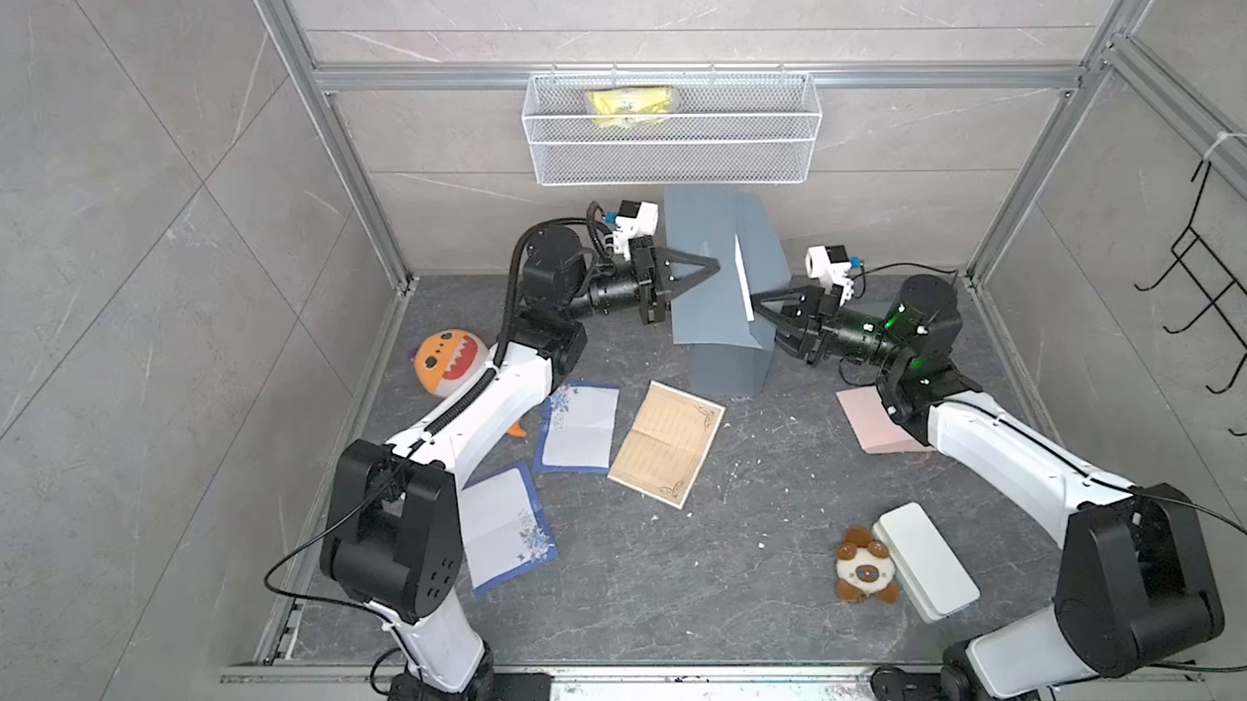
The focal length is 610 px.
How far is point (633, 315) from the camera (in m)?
0.74
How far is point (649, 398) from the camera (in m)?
1.04
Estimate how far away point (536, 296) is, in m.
0.64
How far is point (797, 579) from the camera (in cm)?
85.7
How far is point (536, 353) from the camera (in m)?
0.62
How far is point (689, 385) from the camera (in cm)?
105.4
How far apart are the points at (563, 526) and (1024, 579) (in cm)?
65.8
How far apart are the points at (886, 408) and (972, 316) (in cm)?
63.6
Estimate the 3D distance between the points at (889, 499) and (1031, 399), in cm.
38.4
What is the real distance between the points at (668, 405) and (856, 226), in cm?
51.2
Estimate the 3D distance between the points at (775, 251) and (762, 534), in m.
0.42
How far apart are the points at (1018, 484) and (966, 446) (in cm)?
6.0
